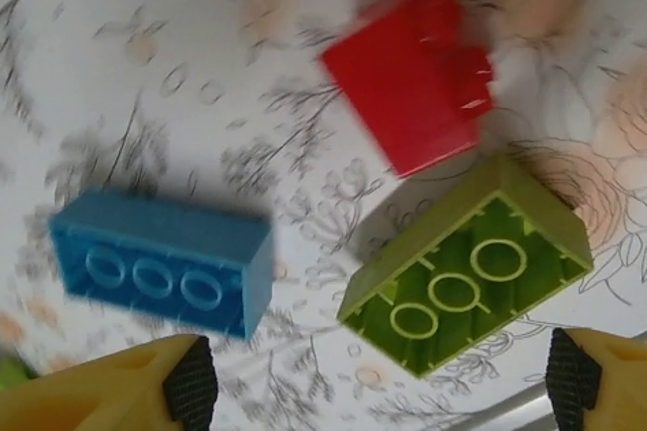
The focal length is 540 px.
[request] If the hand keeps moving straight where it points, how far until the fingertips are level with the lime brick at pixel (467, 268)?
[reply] 4.1 cm.
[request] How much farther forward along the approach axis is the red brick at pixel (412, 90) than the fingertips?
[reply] 2.9 cm.
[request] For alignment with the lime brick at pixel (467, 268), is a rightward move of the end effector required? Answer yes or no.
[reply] Yes.
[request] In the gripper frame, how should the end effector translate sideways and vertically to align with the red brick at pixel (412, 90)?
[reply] Right: 0.6 cm, up: 3.9 cm.
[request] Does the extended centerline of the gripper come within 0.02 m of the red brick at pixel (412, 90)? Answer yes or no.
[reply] No.
